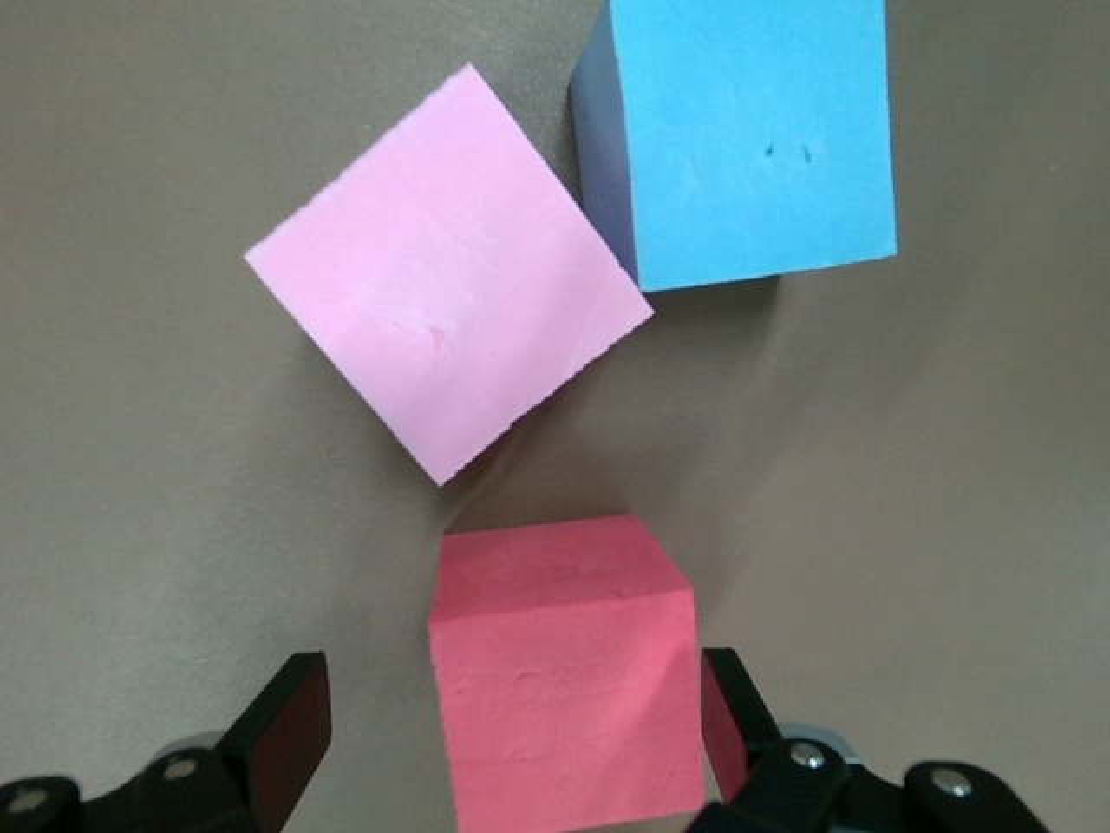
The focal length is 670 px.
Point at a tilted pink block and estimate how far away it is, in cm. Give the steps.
Pixel: (448, 292)
Edges: (356, 159), (546, 396)
Apparent size = sqrt((546 - 356)**2 + (396 - 159)**2) = 304 px
Actual size ~ 6.1 cm
Depth = focal length * actual size / apparent size = 670 * 6.1 / 304 = 13.4 cm
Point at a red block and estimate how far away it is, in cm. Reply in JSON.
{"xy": [564, 670], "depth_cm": 15.7}
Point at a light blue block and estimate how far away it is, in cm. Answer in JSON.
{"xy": [736, 139], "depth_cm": 13.9}
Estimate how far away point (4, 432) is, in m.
0.188
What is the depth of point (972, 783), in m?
0.095
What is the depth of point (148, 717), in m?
0.206
